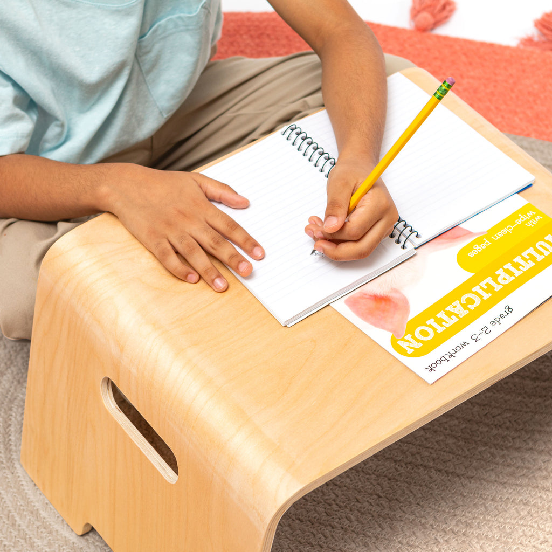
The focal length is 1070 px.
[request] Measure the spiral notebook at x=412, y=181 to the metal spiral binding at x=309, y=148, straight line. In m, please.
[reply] approx. 0.100 m
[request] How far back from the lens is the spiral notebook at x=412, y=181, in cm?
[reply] approx. 95.7 cm
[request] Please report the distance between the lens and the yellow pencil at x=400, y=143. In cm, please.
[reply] approx. 85.6 cm
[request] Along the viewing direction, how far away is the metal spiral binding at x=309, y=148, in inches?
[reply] approx. 38.7 in
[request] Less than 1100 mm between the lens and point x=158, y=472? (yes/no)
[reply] yes
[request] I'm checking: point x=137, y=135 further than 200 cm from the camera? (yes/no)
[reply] no
